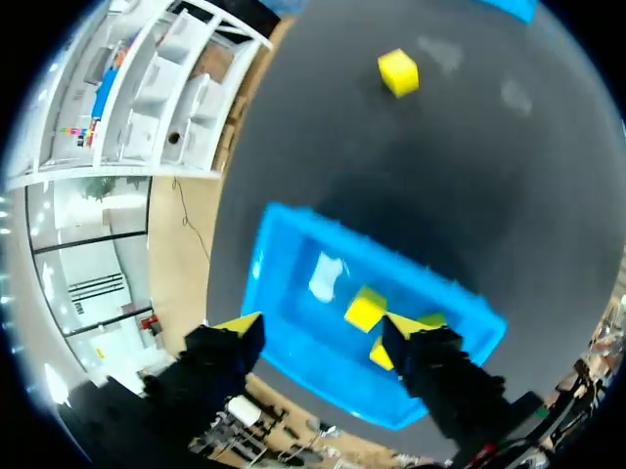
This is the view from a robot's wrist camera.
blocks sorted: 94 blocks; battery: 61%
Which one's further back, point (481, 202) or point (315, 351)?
Point (315, 351)
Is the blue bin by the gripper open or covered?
Open
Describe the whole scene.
A blue plastic bin with yellow blocks inside sits on a dark grey table, with another yellow block out on the table and black gripper parts with yellow tips near the bin. Behind the table are white shelves, a wood-coloured floor and large glass panels. The wide-angle view is tilted and curved at the edges.
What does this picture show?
A wide-angle view of a robot gripper over a blue bin holding yellow blocks on a dark table.
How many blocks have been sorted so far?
94 blocks
